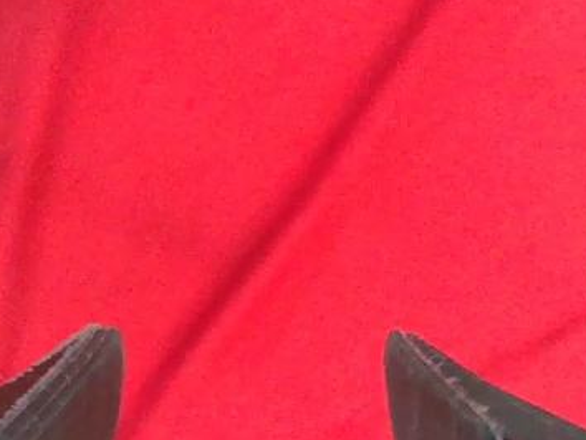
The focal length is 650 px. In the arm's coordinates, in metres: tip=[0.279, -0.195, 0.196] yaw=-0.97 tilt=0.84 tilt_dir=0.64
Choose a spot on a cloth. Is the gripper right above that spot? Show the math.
Cloth: pixel (255, 118)
Where the gripper would land: (268, 287)
Offset right in the picture ≈ -0.006 m
Offset up in the picture ≈ 0.084 m
Picture right, in the arm's axes = (cos(yaw), sin(yaw)) = (cos(-0.97), sin(-0.97)) = (0.565, -0.825)
Picture up, in the arm's axes = (-sin(yaw), cos(yaw)) = (0.825, 0.565)
Move = offset right * picture right + offset up * picture up = -0.006 * (0.565, -0.825) + 0.084 * (0.825, 0.565) = (0.066, 0.052) m
Goal = tip + move = (0.279, -0.195) + (0.066, 0.052) = (0.345, -0.143) m
Distance to move = sqrt(0.066^2 + 0.052^2) = 0.084 m
Lined up (within 0.02 m)? 0.084 >= 0.02, so no
